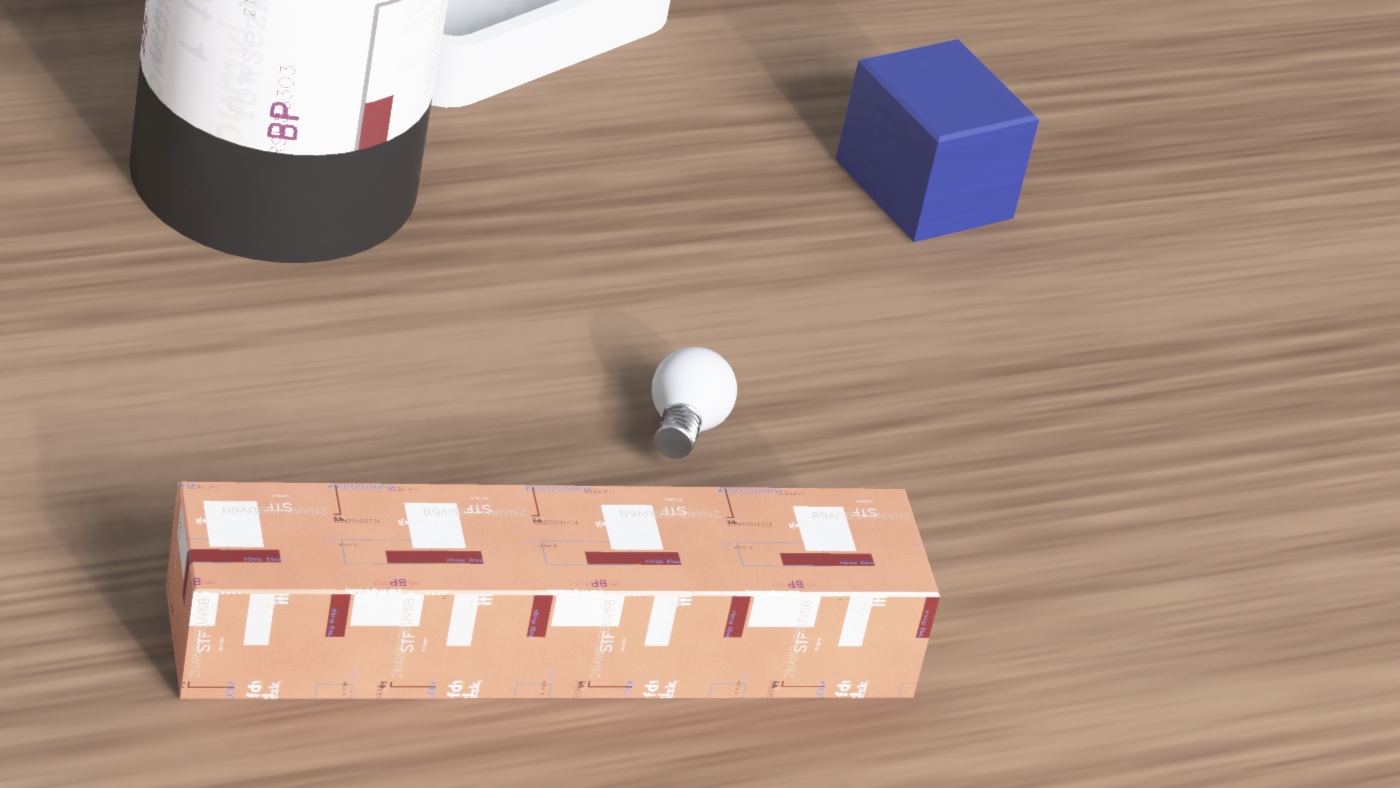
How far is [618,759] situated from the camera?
114.9 centimetres

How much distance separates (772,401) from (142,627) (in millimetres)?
218

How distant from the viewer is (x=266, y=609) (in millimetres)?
1124

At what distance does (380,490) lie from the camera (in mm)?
1159

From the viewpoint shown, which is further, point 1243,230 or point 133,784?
point 1243,230

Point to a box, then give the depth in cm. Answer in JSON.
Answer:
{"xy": [545, 592], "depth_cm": 113.8}

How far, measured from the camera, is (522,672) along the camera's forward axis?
1154mm

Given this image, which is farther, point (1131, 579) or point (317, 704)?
point (1131, 579)

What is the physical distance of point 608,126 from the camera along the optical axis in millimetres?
1377

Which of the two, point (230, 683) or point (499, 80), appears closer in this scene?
point (230, 683)

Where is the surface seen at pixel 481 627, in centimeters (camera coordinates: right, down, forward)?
(-5.7, 6.1, 114.1)

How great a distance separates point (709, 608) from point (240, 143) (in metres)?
0.22

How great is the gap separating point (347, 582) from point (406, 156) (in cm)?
20.7

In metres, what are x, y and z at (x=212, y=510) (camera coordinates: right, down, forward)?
(-0.128, 0.031, 1.141)

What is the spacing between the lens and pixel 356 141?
4.177 ft

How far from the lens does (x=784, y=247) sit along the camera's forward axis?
4.402ft

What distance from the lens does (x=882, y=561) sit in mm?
1170

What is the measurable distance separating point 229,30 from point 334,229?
76 mm
